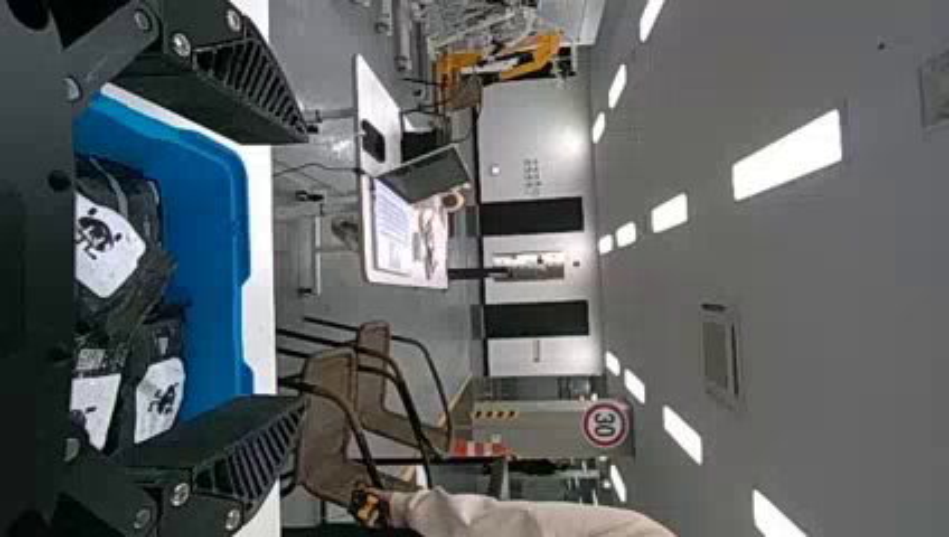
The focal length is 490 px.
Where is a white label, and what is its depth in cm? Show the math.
Location: (160, 392)
Opposite edges: (137, 399), (179, 401)
Apparent size = √((179 - 137)² + (401 - 399)²) = 42 px
Real size ≈ 3.6 cm
Depth = focal length · real size / apparent size = 490 · 3.6 / 42 = 42.0 cm
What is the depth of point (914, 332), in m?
2.07
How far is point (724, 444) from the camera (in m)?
4.19
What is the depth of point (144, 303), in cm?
37.6
